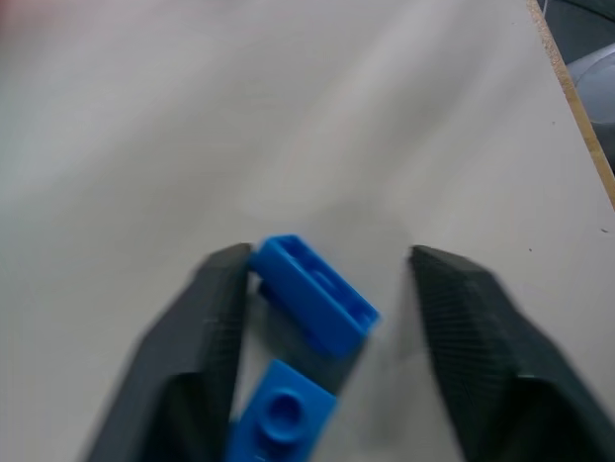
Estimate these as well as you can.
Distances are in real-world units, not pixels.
<question>how far is it the spot at [427, 107] to the spot at [216, 264]
Use a full sentence.</question>
<answer>The spot at [216, 264] lies at a distance from the spot at [427, 107] of about 88 mm.</answer>
<question>How much distance lies between the spot at [449, 227] and the spot at [439, 217], point to point? Use a full sentence.</question>
<answer>The distance of the spot at [449, 227] from the spot at [439, 217] is about 4 mm.</answer>
<question>Pick the nearer of the spot at [216, 264] and the spot at [290, 160]. Use a full sentence.</question>
<answer>Looking at the spot at [216, 264] and the spot at [290, 160], the camera sits closer to the spot at [216, 264].</answer>
<question>How far from the spot at [317, 231] is the spot at [286, 365]? Use a full sentence.</question>
<answer>In the real scene, the spot at [286, 365] and the spot at [317, 231] are separated by 38 mm, point to point.</answer>
